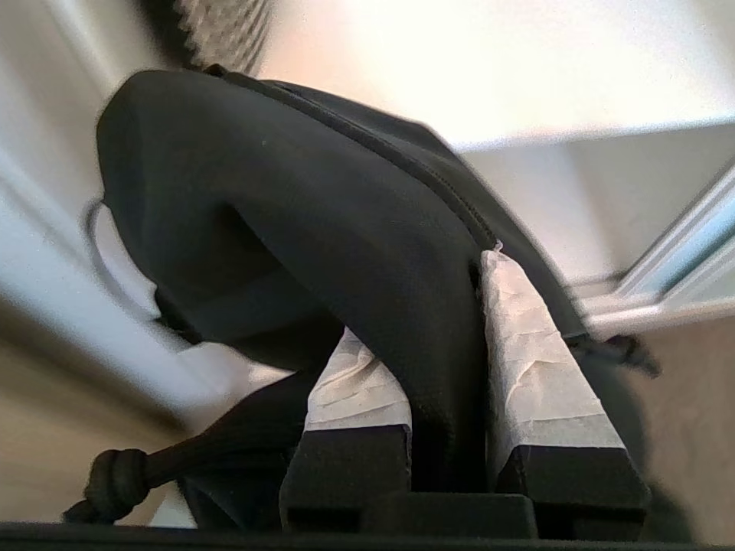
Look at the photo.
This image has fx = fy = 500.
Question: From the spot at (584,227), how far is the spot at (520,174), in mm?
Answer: 199 millimeters.

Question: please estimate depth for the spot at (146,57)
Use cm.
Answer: 47.3 centimeters.

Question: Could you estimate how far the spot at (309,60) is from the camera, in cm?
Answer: 67.1 centimeters.

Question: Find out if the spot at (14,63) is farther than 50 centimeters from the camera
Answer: No.

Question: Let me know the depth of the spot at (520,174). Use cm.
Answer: 118.4 centimeters.

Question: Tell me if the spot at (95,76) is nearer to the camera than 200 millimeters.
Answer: No.

